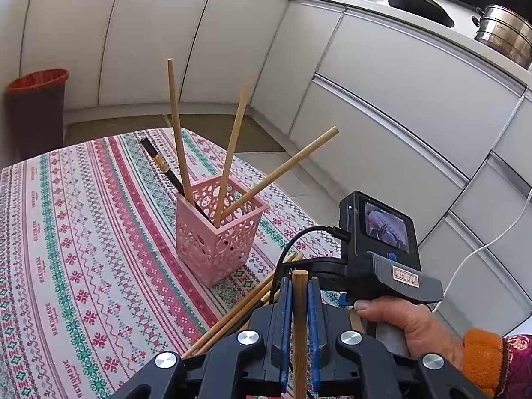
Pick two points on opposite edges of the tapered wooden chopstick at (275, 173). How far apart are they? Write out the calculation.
Physical span ≈ 15.4 cm
Endpoints: (222, 214), (336, 128)
Span in pixels = √((336 - 222)² + (214 - 128)²) = 143 px
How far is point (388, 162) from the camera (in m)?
0.818
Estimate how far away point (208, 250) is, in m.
0.253
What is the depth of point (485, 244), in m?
0.619
